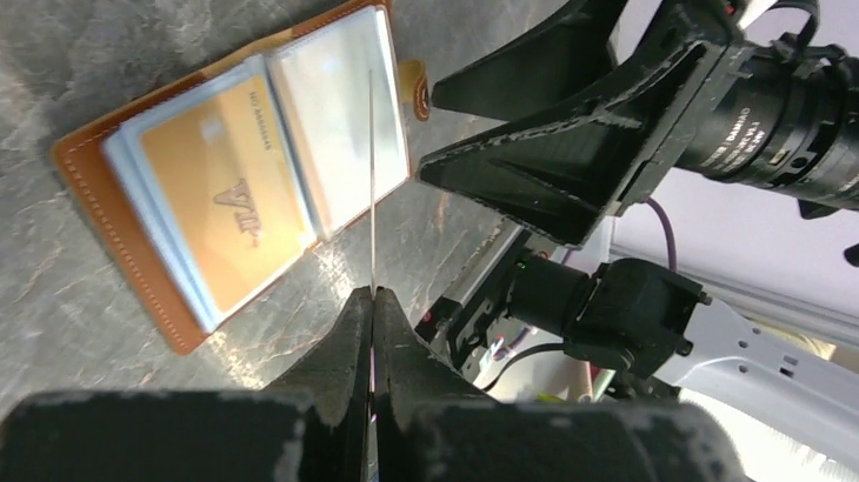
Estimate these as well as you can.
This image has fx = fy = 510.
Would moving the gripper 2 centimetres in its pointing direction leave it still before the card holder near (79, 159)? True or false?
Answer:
true
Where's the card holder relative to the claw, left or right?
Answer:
left
